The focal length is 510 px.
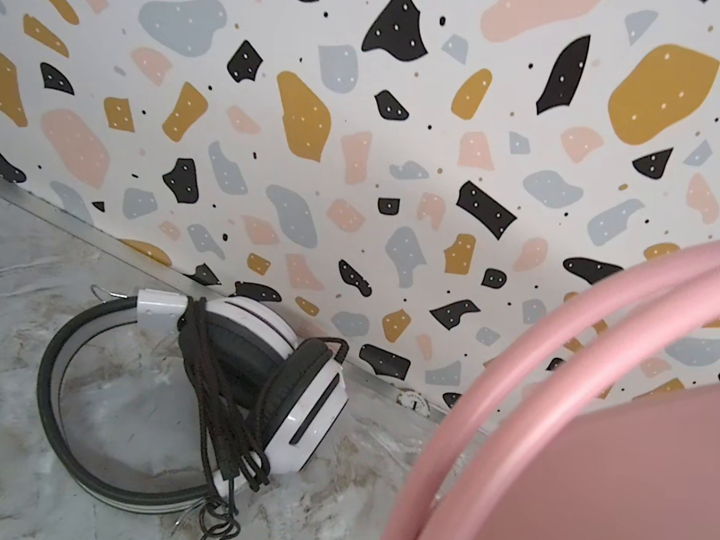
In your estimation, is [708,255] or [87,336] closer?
[708,255]

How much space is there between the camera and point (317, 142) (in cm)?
43.7

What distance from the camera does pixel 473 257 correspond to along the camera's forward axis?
0.463 meters

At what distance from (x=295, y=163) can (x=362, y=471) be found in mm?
255

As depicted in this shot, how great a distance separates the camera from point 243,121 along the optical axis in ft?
1.445

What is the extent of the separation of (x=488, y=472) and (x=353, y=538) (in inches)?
14.96

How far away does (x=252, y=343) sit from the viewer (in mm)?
370

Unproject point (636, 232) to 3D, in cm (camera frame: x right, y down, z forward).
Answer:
(22.6, -2.6, 42.1)

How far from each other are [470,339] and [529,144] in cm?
18.8

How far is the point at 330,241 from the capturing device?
48.4 cm

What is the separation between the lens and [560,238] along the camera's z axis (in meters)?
0.437

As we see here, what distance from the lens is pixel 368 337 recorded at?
536 millimetres

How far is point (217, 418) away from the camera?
1.115ft

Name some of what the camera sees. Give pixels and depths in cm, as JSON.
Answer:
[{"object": "white headphones", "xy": [289, 395], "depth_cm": 35.5}]

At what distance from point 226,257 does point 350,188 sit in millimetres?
146

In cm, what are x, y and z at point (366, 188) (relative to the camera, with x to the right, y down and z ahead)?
(0.7, -5.9, 45.0)

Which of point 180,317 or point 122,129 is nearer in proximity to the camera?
point 180,317

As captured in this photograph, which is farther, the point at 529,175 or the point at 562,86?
the point at 529,175
